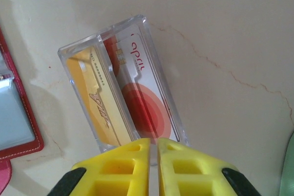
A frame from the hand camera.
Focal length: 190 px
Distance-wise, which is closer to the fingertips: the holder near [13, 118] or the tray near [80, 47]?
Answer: tray
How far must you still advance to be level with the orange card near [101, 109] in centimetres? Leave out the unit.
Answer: 6.2
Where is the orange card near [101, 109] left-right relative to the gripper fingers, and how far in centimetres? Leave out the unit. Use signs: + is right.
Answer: -4.4
